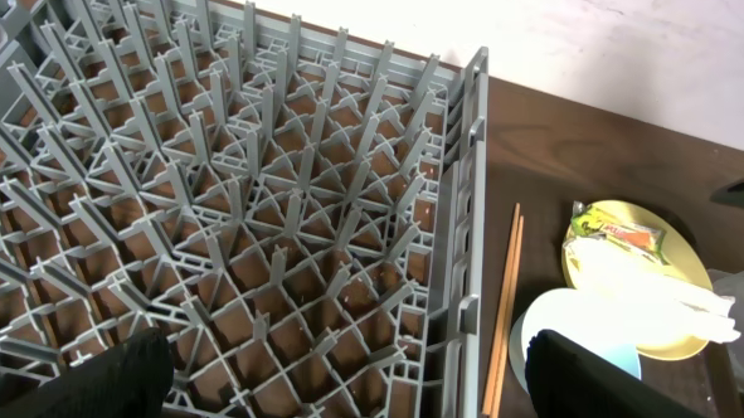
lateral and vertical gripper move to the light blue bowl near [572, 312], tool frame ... right by 227mm, down by 199mm
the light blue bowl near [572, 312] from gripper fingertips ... 390mm
